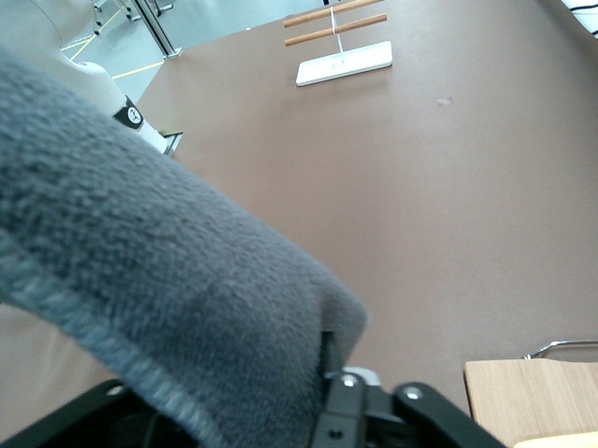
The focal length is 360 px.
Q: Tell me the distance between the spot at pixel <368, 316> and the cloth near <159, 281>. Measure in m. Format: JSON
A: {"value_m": 0.420}
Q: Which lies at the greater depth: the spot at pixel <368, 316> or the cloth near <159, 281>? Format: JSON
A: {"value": "spot at pixel <368, 316>"}
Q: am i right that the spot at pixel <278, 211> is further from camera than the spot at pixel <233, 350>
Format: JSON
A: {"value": true}
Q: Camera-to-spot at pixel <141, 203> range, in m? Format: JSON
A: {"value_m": 0.096}
